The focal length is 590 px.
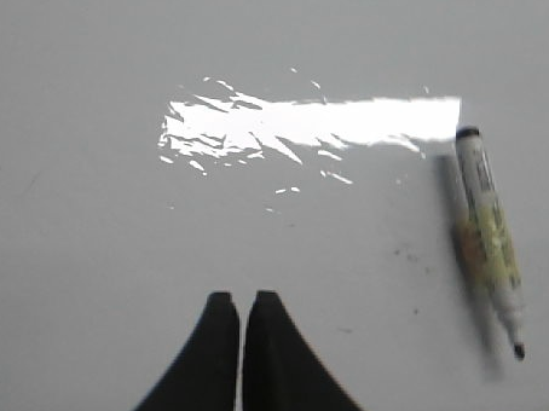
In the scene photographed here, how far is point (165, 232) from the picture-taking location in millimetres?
319

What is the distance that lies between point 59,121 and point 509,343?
10.86 inches

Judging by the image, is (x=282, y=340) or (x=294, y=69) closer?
(x=282, y=340)

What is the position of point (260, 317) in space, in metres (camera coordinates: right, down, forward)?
(-0.002, 0.019, 0.103)

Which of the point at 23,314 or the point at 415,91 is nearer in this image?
the point at 23,314

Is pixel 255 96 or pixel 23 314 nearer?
pixel 23 314

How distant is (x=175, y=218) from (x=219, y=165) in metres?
0.040

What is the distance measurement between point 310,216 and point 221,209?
0.050m

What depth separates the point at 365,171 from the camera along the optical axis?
354 mm

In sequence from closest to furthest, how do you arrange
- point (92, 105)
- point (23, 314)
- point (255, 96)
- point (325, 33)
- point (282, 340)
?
1. point (282, 340)
2. point (23, 314)
3. point (92, 105)
4. point (255, 96)
5. point (325, 33)

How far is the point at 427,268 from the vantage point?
0.344 m

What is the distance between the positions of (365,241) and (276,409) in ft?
0.884

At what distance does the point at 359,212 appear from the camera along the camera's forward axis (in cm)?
34.6

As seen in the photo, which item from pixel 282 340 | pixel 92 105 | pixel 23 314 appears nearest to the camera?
pixel 282 340

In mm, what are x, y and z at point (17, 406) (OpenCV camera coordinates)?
(-120, 93, 281)

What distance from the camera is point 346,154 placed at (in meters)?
0.355

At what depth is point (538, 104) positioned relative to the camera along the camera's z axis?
0.394 metres

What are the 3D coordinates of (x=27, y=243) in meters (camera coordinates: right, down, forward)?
(-0.127, 0.019, 0.303)

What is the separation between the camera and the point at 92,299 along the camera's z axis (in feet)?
0.990

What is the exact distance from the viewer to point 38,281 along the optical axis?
0.299m

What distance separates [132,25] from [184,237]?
133 millimetres

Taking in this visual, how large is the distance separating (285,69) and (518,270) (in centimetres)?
17.9

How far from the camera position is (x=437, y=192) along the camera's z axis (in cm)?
36.0
